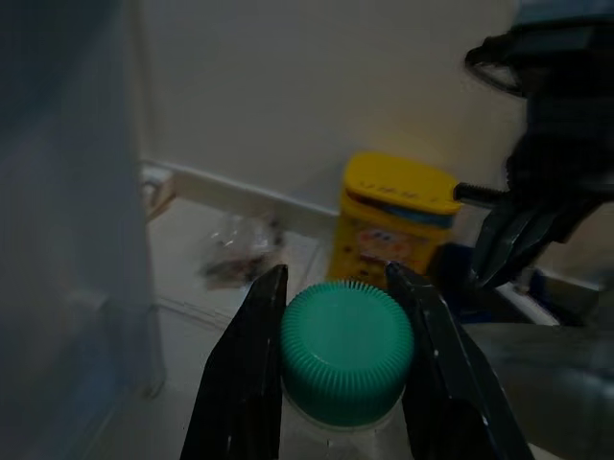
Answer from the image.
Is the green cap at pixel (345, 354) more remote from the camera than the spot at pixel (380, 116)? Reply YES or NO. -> NO
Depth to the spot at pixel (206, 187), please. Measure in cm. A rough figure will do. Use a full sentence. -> The spot at pixel (206, 187) lies at roughly 101 cm from the camera.
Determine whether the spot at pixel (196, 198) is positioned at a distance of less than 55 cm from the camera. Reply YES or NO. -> NO
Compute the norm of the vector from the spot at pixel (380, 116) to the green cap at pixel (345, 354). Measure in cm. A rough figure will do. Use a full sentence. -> Measured point to point, the spot at pixel (380, 116) and the green cap at pixel (345, 354) are 85 cm apart.
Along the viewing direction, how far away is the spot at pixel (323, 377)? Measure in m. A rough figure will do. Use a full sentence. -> Seen from the camera, the spot at pixel (323, 377) lies at a depth of 0.07 m.
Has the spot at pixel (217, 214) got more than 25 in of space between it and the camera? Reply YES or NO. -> YES
